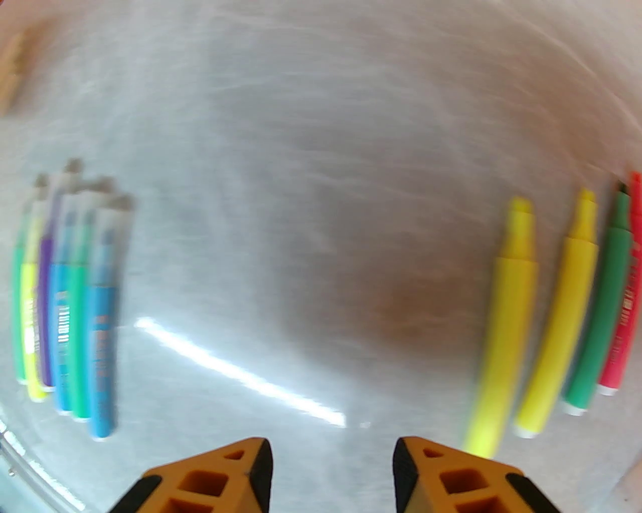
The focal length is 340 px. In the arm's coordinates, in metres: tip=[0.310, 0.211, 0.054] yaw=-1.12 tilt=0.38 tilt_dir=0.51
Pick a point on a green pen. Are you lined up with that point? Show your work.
Green pen: at (596, 332)
Where the gripper would land: (332, 379)
Offset right in the image ≈ 0.129 m
Offset up in the image ≈ 0.017 m
Image right, in the arm's axes = (cos(yaw), sin(yaw)) = (cos(-1.12), sin(-1.12)) = (0.436, -0.900)
Image up, in the arm's axes = (-sin(yaw), cos(yaw)) = (0.900, 0.436)
Move = offset right * image right + offset up * image up = 0.129 * (0.436, -0.900) + 0.017 * (0.900, 0.436) = (0.072, -0.109) m
Goal = tip + move = (0.310, 0.211) + (0.072, -0.109) = (0.382, 0.102) m
Length of the move = sqrt(0.072^2 + (-0.109)^2) = 0.131 m
Lined up (within 0.02 m)? 0.131 >= 0.02, so no
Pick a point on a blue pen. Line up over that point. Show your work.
Blue pen: at (101, 289)
Where the gripper would land: (332, 379)
Offset right in the image ≈ -0.107 m
Offset up in the image ≈ 0.039 m
Image right, in the arm's axes = (cos(yaw), sin(yaw)) = (cos(-1.12), sin(-1.12)) = (0.436, -0.900)
Image up, in the arm's axes = (-sin(yaw), cos(yaw)) = (0.900, 0.436)
Move = offset right * image right + offset up * image up = -0.107 * (0.436, -0.900) + 0.039 * (0.900, 0.436) = (-0.012, 0.113) m
Goal = tip + move = (0.310, 0.211) + (-0.012, 0.113) = (0.298, 0.324) m
Length of the move = sqrt((-0.012)^2 + 0.113^2) = 0.114 m
Already lined up (within 0.02 m)? 0.114 >= 0.02, so no
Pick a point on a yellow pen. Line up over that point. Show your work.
Yellow pen: at (515, 268)
Where the gripper would land: (332, 379)
Offset right in the image ≈ 0.072 m
Offset up in the image ≈ 0.048 m
Image right, in the arm's axes = (cos(yaw), sin(yaw)) = (cos(-1.12), sin(-1.12)) = (0.436, -0.900)
Image up, in the arm's axes = (-sin(yaw), cos(yaw)) = (0.900, 0.436)
Move = offset right * image right + offset up * image up = 0.072 * (0.436, -0.900) + 0.048 * (0.900, 0.436) = (0.075, -0.044) m
Goal = tip + move = (0.310, 0.211) + (0.075, -0.044) = (0.385, 0.167) m
Length of the move = sqrt(0.075^2 + (-0.044)^2) = 0.087 m
Already lined up (within 0.02 m)? 0.087 >= 0.02, so no
